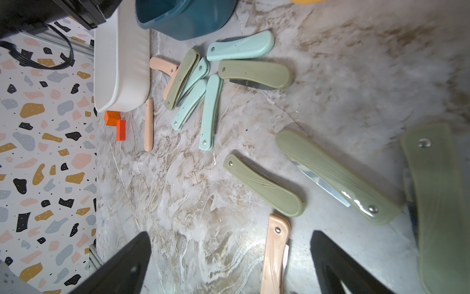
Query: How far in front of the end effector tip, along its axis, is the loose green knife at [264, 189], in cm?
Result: 6.9 cm.
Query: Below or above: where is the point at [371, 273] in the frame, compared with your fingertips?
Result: Below.
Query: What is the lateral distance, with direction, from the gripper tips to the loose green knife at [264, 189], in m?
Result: 0.032 m right.
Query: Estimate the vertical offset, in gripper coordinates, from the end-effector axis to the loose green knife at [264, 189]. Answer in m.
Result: 0.024 m down.
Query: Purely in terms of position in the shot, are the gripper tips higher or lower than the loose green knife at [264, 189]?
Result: Lower.
